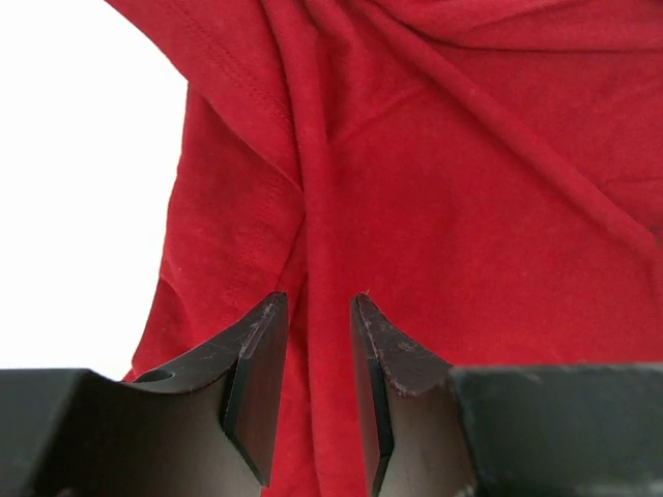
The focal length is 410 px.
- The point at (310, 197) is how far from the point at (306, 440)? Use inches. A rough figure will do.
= 6
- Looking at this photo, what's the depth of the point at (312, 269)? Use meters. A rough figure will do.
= 0.21
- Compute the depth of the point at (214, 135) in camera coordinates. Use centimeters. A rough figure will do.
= 20
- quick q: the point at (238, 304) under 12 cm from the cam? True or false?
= False.
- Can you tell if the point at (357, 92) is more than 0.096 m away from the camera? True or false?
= True.
